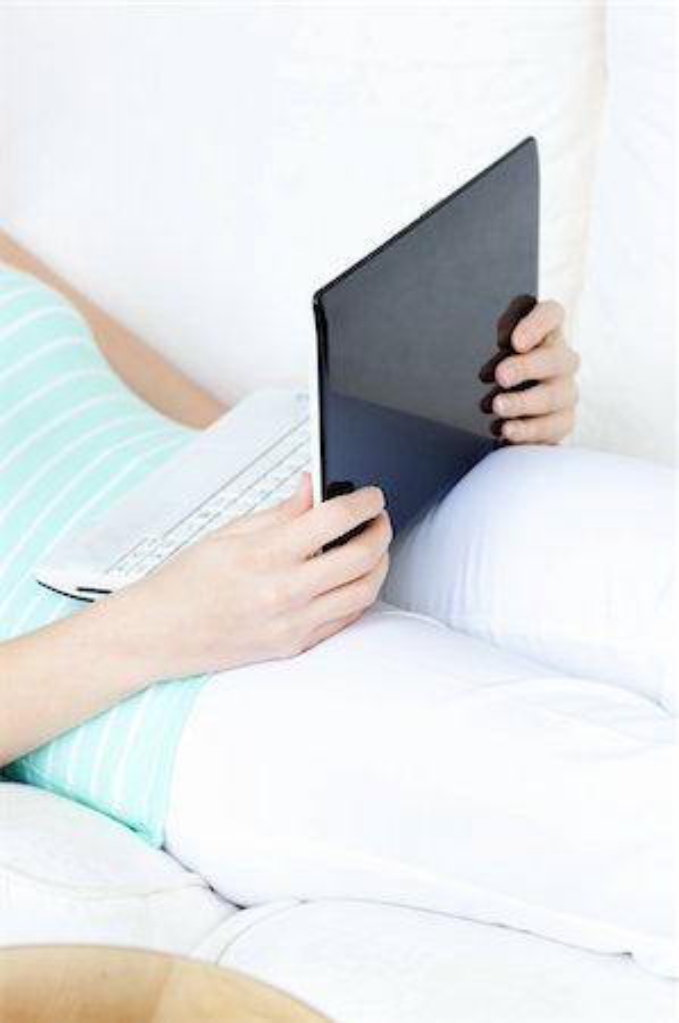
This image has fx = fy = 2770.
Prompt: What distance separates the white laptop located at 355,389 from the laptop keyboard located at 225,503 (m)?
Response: 0.23

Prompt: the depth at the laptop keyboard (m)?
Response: 1.80

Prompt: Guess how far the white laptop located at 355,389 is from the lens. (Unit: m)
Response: 1.60

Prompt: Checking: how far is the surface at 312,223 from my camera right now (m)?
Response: 2.15

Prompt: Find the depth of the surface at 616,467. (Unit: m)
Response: 1.72

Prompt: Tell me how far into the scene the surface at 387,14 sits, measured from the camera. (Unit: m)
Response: 2.08

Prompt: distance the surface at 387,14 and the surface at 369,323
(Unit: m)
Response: 0.54

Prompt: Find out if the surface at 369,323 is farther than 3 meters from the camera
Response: Nope

